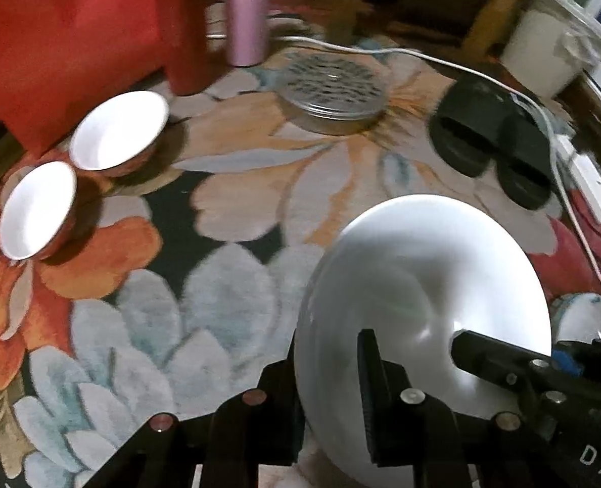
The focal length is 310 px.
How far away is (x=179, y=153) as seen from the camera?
1.046ft

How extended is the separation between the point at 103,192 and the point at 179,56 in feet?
0.596

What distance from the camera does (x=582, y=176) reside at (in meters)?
0.356

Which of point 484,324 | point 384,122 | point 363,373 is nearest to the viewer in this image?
point 363,373

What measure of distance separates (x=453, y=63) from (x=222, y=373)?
1.930 ft

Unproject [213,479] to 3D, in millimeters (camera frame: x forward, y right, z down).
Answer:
(49, -20, 48)

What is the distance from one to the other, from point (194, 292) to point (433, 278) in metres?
0.201

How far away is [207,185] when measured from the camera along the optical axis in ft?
0.995

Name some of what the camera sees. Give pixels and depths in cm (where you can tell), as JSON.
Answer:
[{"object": "round metal tin", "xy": [333, 93], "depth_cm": 32.9}, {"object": "red bag", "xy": [57, 25]}, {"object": "floral rug", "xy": [219, 287], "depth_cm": 26.1}, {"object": "red tumbler", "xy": [184, 14], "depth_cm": 25.7}, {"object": "large white bowl", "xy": [421, 267], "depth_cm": 12.9}, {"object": "white bucket", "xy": [553, 45], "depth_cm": 37.5}]

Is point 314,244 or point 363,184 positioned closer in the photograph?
point 314,244

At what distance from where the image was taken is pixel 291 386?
3.33 inches

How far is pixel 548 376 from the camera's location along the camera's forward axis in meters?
0.072

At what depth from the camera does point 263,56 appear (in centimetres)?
39.2

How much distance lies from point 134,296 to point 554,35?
811mm

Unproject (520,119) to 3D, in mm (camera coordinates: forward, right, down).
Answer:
(338, 308, -187)

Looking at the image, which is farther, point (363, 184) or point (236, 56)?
point (236, 56)

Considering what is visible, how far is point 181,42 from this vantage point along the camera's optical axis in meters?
0.291

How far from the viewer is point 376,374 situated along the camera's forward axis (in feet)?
0.280
